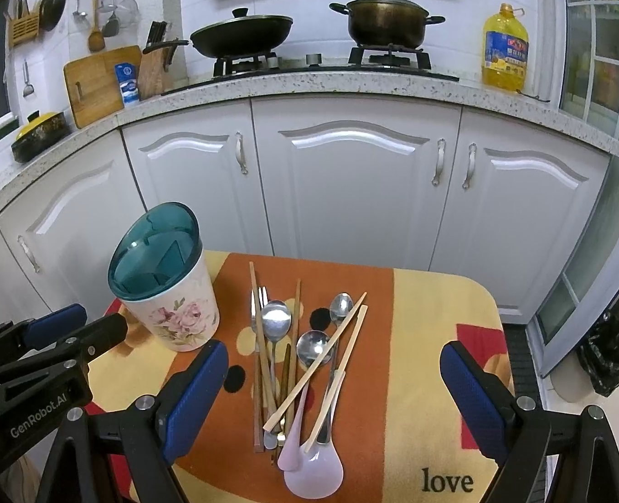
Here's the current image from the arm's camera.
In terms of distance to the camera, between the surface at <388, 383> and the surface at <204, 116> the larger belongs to the surface at <204, 116>.
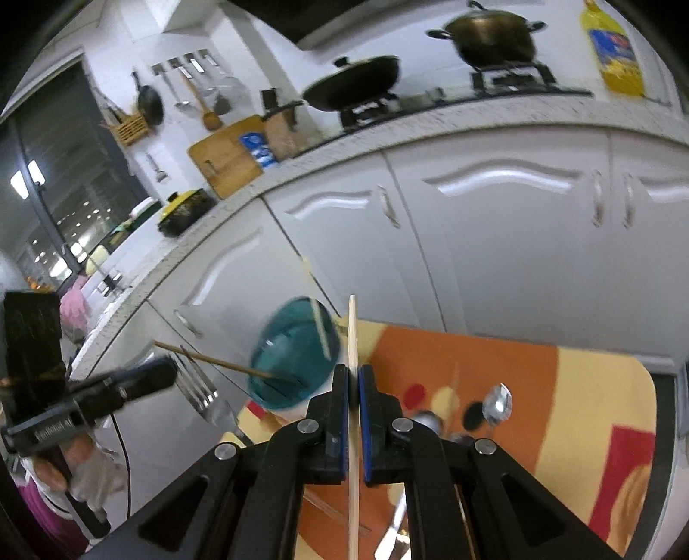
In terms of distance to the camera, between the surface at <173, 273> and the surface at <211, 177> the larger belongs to the surface at <211, 177>.
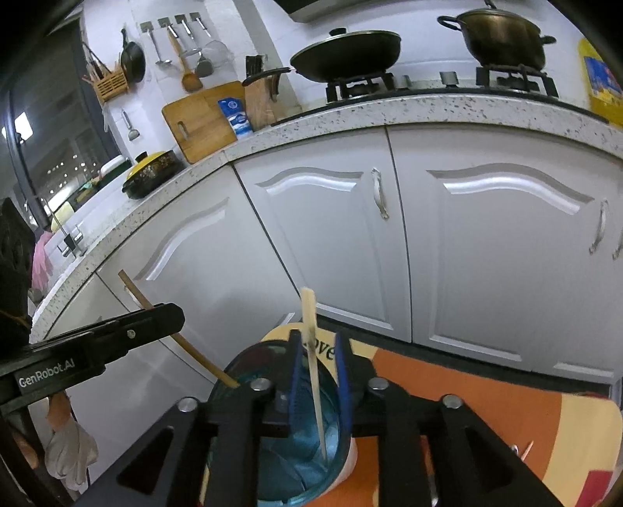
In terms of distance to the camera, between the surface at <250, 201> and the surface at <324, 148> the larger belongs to the surface at <250, 201>.
